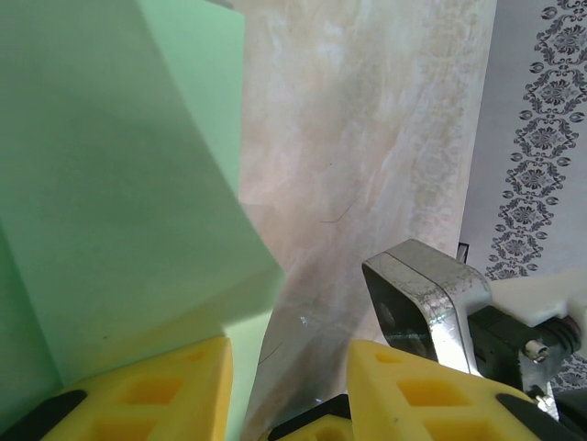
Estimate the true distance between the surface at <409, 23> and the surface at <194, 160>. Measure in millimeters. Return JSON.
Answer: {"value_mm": 154}
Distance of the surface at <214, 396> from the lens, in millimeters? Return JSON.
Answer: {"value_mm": 74}
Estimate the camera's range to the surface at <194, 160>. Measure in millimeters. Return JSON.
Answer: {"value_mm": 80}
